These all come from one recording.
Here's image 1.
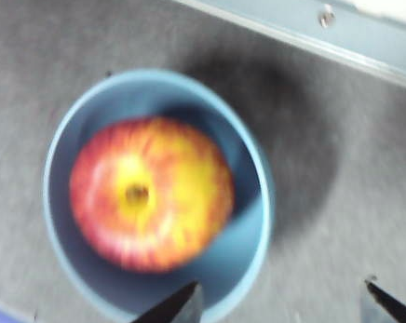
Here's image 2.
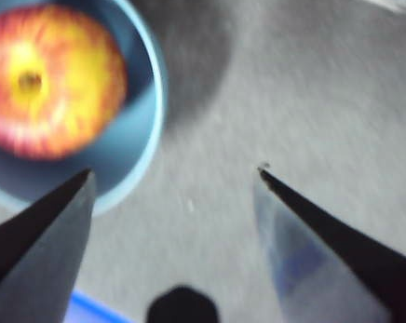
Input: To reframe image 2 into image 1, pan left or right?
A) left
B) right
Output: A
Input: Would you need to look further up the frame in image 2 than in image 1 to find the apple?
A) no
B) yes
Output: B
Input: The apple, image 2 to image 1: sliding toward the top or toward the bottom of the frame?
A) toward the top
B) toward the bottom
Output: B
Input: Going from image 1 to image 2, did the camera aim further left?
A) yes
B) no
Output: B
